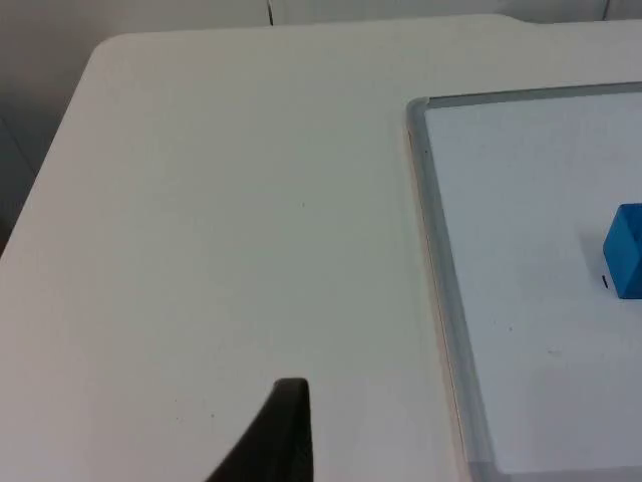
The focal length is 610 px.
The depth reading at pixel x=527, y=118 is 23 in.
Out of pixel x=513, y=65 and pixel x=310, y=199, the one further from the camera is pixel x=513, y=65.
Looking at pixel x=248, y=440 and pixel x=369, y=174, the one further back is pixel x=369, y=174.
